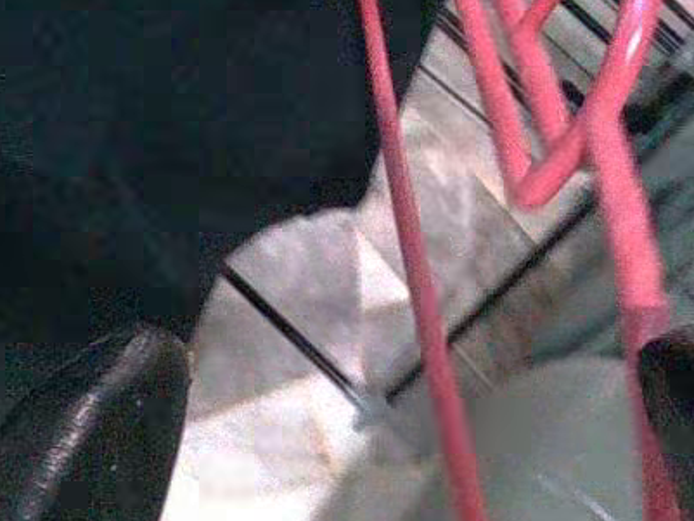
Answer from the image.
(1) The spot at pixel column 471, row 243: less than 60 cm from camera?
1) No
2) Yes
Solution: 1
(2) What is the distance between the camera and the spot at pixel column 681, row 367?
1) 8.9 cm
2) 32.0 cm
3) 16.9 cm
Solution: 1
(3) Between the spot at pixel column 213, row 412 and the spot at pixel column 390, row 336, what's closest to the camera?
1) the spot at pixel column 213, row 412
2) the spot at pixel column 390, row 336
Solution: 1
(4) Need depth of the spot at pixel column 528, row 516 from the camera.
1) 45.7 cm
2) 28.8 cm
Solution: 1
